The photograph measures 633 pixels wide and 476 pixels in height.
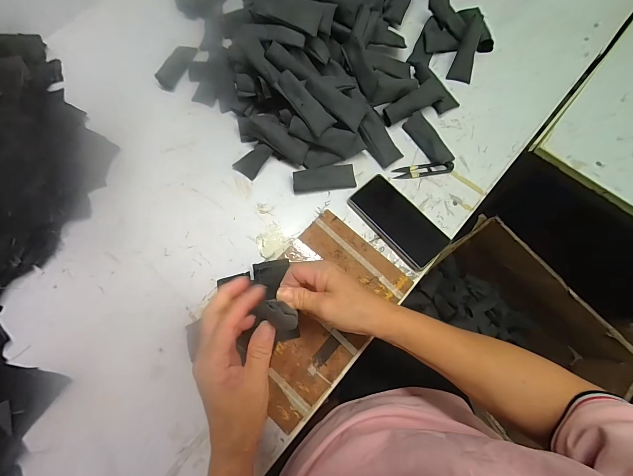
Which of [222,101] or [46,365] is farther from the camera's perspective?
[222,101]

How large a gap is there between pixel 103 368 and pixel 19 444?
126 mm

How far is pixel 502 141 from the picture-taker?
1.751ft

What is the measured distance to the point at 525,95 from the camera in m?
0.562

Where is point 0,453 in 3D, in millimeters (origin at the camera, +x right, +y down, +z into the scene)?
(-407, 277, 396)

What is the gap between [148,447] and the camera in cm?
41.2

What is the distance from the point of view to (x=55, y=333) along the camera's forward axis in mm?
453

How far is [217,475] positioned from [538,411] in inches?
10.77

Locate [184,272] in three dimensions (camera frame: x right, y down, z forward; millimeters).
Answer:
(-205, 53, 479)

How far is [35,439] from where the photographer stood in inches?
16.23

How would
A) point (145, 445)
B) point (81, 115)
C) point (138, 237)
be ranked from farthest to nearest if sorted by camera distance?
point (81, 115) → point (138, 237) → point (145, 445)

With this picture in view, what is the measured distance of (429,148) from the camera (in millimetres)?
521

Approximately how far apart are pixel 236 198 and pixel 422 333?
14.05 inches

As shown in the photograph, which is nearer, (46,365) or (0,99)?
(46,365)

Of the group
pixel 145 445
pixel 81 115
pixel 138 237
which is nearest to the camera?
pixel 145 445

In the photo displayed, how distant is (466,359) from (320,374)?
20.3 centimetres

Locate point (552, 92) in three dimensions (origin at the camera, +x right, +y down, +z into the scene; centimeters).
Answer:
(42.8, -26.4, 55.8)

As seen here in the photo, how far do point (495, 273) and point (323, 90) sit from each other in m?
0.705

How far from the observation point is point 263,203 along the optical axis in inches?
20.11

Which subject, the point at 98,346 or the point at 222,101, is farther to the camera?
the point at 222,101

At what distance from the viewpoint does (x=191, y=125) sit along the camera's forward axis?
0.560 meters

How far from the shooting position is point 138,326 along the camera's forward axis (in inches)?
17.91

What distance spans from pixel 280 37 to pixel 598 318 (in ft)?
2.754
